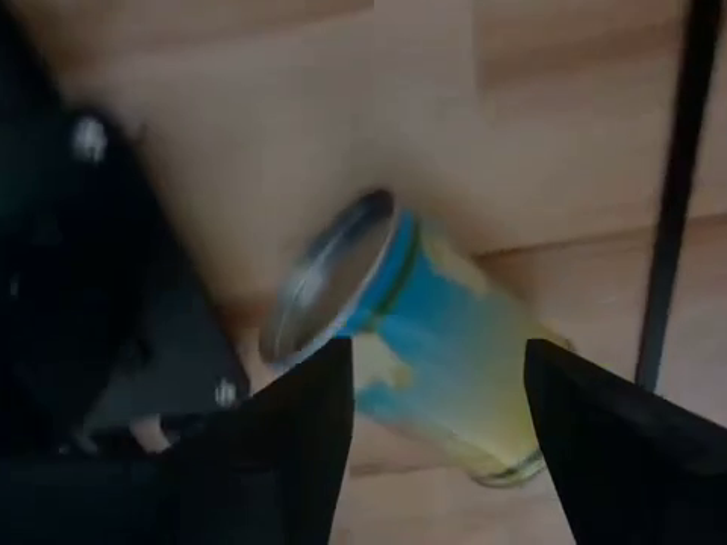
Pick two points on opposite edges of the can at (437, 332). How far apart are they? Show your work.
Real size ≈ 6.2 cm
Edge pixels: (386, 424), (475, 266)
Size in the image = sqrt((475 - 386)^2 + (424 - 266)^2) = 181 px
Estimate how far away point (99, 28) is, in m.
0.146
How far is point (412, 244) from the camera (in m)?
0.156
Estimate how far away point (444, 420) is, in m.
0.164
